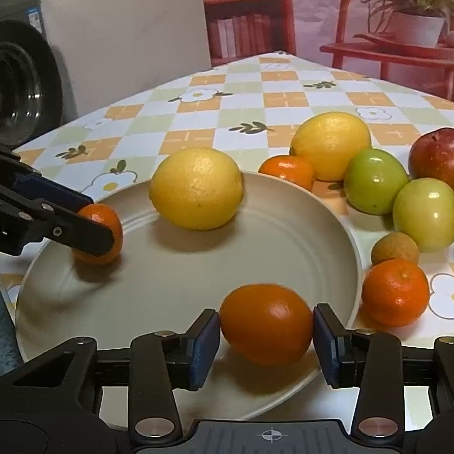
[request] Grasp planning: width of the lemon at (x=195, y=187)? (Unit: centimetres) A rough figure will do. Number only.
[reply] 6
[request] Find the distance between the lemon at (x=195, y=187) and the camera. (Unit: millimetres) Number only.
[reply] 226
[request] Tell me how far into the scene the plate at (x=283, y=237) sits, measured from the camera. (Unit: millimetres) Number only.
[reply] 246
